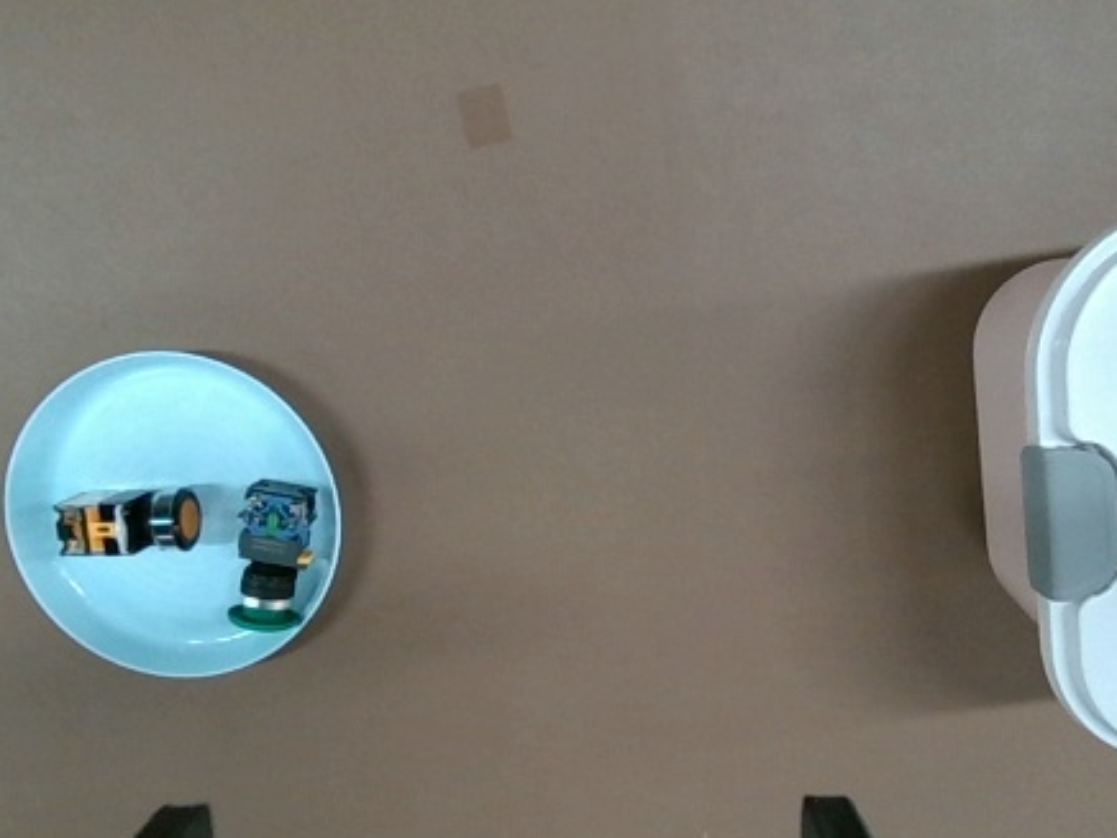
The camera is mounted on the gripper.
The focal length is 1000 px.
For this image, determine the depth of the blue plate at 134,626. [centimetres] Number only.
56.8
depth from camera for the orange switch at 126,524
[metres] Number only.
0.520
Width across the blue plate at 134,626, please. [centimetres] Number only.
18.5
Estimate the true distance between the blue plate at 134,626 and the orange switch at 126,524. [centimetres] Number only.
8.0
